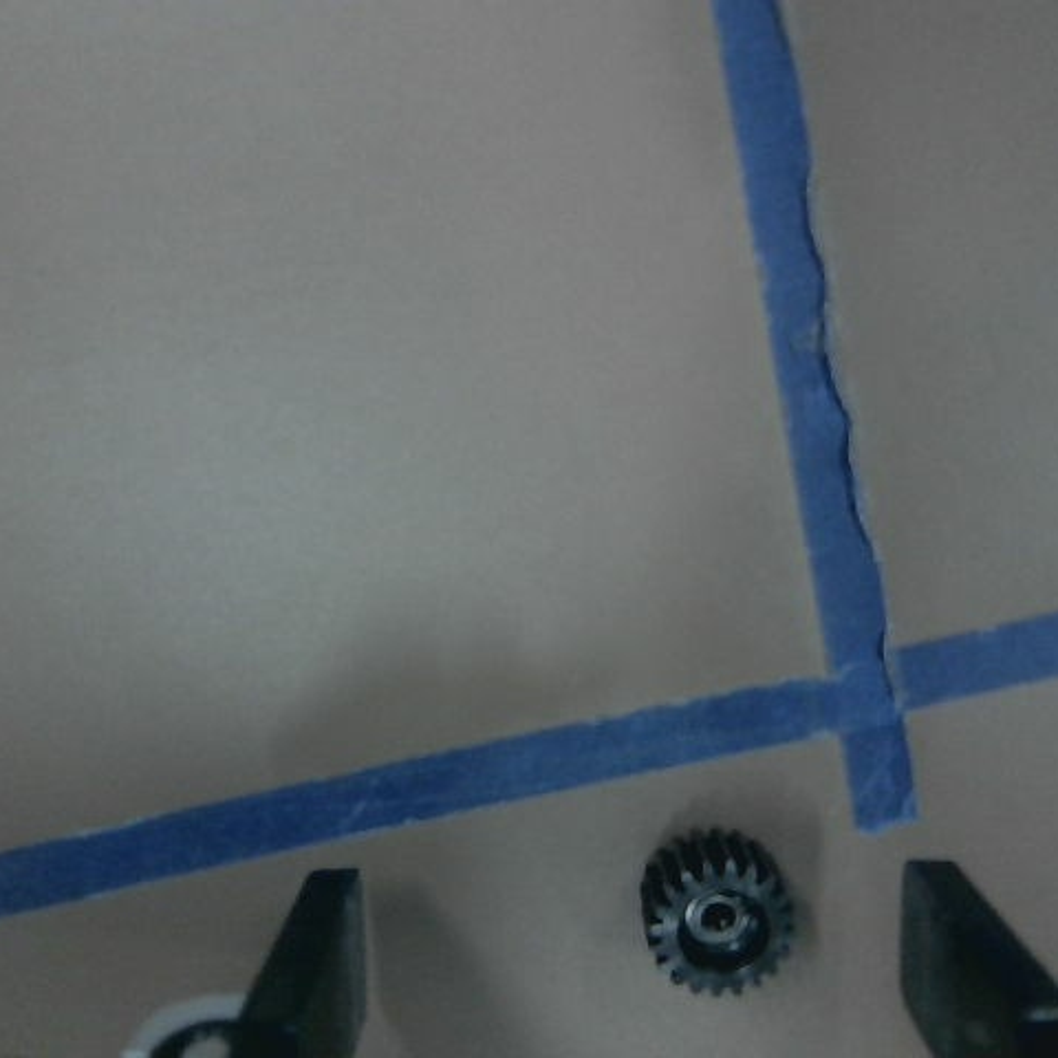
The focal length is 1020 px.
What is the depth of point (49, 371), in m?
0.142
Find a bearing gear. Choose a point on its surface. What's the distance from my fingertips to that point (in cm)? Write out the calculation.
Where the fingertips would meet: at (627, 899), depth ≈ 16.0 cm
Bearing gear: at (715, 904), depth ≈ 15.3 cm
Ahead = object depth - fingertip depth = 15.3 - 16.0 = -0.7 cm
Right of the fingertips ≈ 1.3 cm
Down from the fingertips ≈ -0.2 cm
Straight-line distance = √(ahead² + right² + down²) = √((-0.7)² + 1.3² + (-0.2)²) = 1.5 cm
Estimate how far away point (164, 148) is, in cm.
13.8
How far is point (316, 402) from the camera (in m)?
0.144
